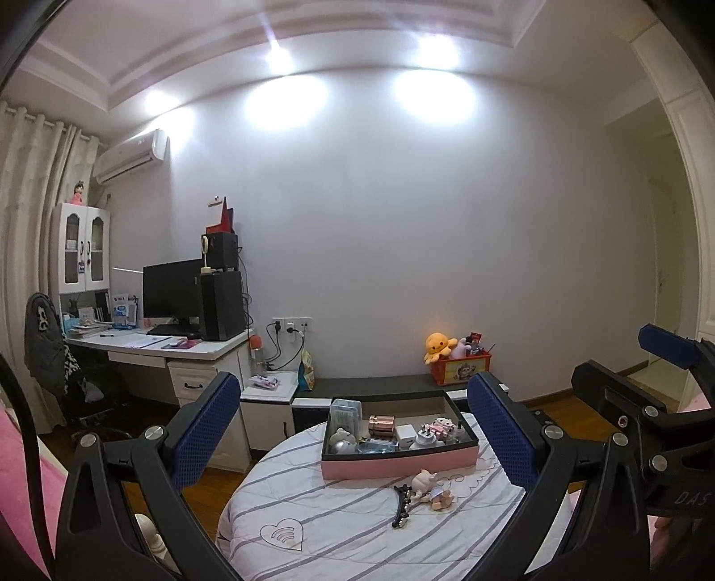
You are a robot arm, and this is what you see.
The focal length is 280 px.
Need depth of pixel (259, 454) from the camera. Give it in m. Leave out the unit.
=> 1.28
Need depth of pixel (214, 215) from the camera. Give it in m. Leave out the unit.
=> 1.34
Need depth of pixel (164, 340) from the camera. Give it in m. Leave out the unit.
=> 1.29
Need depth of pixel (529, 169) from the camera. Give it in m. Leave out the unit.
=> 1.50
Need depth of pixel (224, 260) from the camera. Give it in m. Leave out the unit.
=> 1.34
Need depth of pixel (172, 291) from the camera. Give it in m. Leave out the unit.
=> 1.46
